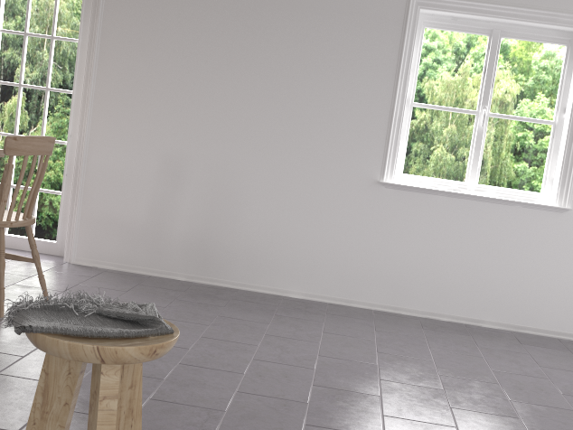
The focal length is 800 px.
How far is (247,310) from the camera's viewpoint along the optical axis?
15.9ft

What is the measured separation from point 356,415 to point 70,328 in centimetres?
147

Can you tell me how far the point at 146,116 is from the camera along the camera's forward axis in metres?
5.40

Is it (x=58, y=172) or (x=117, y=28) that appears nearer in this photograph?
(x=117, y=28)

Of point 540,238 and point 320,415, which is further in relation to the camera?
point 540,238

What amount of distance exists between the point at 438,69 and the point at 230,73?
55.0 inches

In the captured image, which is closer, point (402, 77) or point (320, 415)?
point (320, 415)

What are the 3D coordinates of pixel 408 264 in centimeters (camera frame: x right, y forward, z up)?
(81, 532, -33)

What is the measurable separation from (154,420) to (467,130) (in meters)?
3.33

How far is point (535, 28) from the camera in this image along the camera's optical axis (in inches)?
209

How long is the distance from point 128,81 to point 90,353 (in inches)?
142

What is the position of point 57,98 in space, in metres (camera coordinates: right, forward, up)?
(-1.61, 5.66, 0.82)

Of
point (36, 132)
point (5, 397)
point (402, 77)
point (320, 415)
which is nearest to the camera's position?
point (5, 397)

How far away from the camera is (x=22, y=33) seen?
5.63 m

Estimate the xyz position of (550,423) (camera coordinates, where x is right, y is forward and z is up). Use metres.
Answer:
(1.15, 3.47, -0.90)

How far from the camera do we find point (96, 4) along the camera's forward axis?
5.39 metres

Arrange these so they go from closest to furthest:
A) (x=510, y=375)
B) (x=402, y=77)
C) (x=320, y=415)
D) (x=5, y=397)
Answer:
(x=5, y=397) < (x=320, y=415) < (x=510, y=375) < (x=402, y=77)

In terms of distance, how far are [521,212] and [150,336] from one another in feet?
11.7

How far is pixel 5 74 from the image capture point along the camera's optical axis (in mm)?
5679

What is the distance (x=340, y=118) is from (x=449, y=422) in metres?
2.50

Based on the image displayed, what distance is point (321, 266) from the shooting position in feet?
17.6

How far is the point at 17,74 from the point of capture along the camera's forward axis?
5671 millimetres

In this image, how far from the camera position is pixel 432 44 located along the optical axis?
5.39 metres
